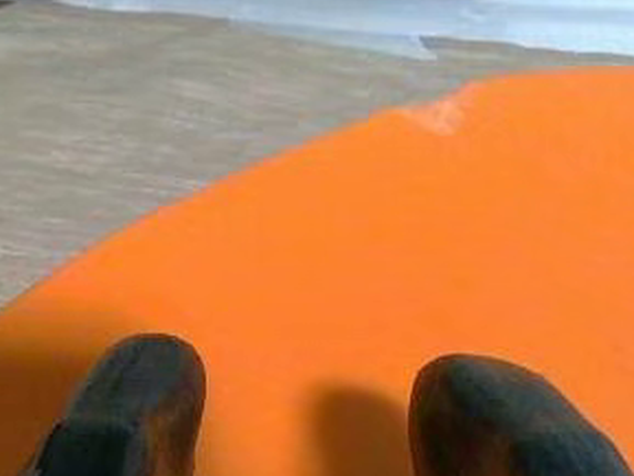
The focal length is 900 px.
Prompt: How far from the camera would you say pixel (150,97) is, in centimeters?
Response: 25.6 centimeters

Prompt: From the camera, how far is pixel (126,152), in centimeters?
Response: 22.5 centimeters

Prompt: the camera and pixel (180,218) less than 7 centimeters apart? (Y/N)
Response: N

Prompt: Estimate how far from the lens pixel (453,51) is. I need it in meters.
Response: 0.301 meters

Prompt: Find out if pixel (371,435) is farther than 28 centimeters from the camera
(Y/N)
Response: N

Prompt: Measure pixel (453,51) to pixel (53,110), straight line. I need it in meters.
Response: 0.133 meters

